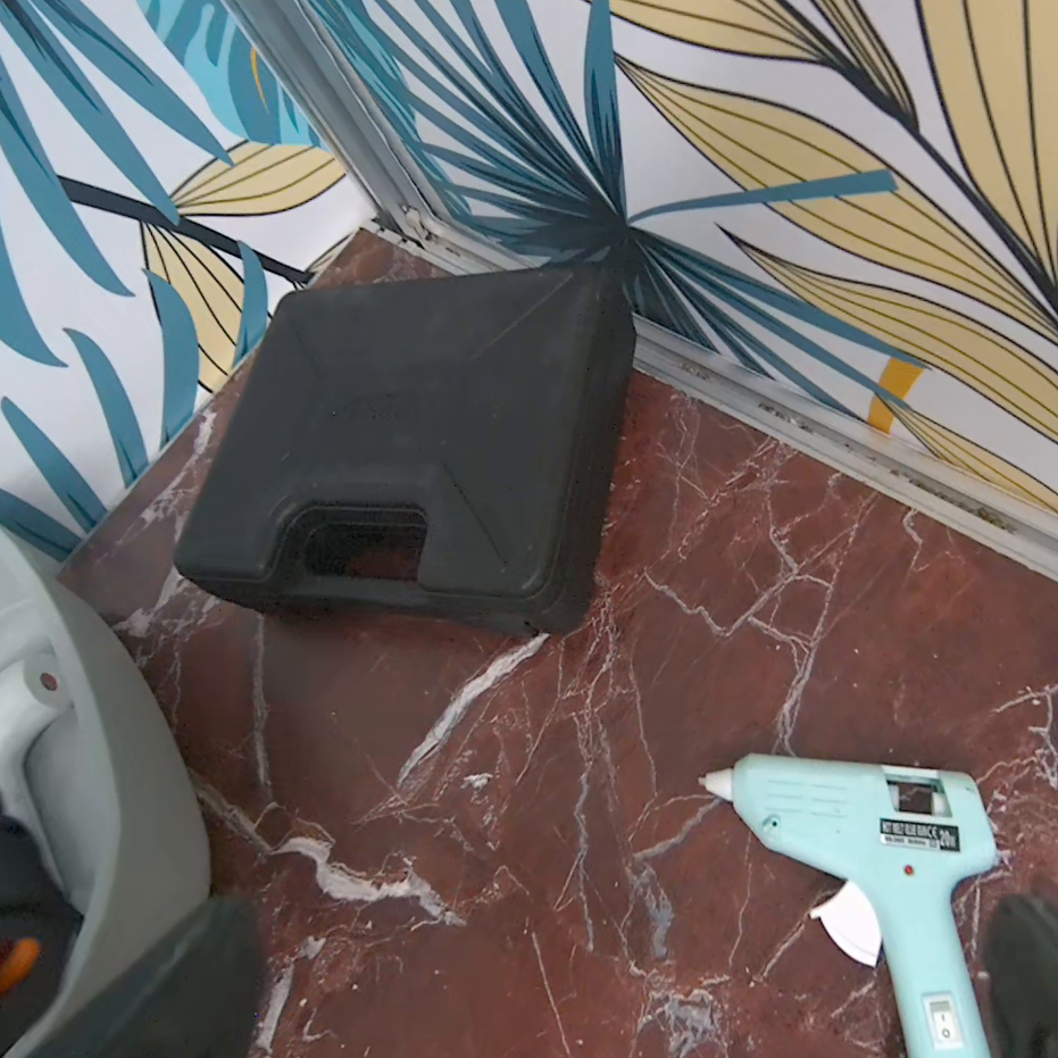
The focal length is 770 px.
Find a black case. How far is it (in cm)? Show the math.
Position in the image: (411, 471)
Opposite edges: (389, 608), (419, 280)
Size in pixels = √((419 - 389)² + (608 - 280)²) = 329 px
Physical size ≈ 18.3 cm
Depth = focal length · physical size / size in pixels = 770 · 18.3 / 329 = 42.8 cm
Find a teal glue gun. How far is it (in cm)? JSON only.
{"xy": [889, 826], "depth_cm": 29.8}
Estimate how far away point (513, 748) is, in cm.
38.6
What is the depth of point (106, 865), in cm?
32.0
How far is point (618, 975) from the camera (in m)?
0.328
